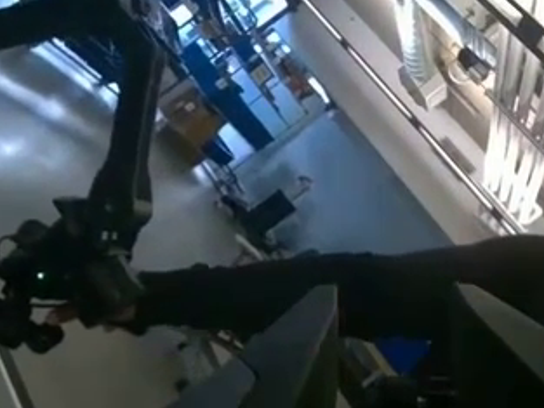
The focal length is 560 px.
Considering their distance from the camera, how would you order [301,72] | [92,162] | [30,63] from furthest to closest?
[301,72], [30,63], [92,162]

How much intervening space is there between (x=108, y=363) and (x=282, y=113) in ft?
11.899

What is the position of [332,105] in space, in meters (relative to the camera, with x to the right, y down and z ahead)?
(0.621, -0.992, 5.614)

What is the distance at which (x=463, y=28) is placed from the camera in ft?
11.263

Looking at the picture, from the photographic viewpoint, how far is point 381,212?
537.7 centimetres

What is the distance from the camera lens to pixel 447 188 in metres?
5.091

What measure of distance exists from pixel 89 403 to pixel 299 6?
4.434m

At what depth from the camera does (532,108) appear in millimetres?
3223

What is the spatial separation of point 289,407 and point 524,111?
12.216 feet

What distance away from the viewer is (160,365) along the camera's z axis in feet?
10.016

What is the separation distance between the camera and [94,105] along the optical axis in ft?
17.670

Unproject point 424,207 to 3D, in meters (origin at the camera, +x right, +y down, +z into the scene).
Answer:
(1.451, 0.032, 5.193)

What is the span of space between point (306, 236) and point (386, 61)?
187.4cm

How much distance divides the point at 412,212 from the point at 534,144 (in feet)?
6.464

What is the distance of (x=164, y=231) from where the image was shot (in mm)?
4374

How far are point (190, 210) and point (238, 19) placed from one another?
195.9 cm

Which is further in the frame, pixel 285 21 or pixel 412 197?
pixel 285 21

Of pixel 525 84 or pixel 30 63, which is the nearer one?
pixel 525 84

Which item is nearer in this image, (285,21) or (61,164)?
(61,164)

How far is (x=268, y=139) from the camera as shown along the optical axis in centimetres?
587.9

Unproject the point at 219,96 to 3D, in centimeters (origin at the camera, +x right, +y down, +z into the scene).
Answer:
(-50.8, -109.6, 585.0)

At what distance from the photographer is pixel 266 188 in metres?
5.821

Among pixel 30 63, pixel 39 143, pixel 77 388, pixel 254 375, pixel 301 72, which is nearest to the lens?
pixel 254 375
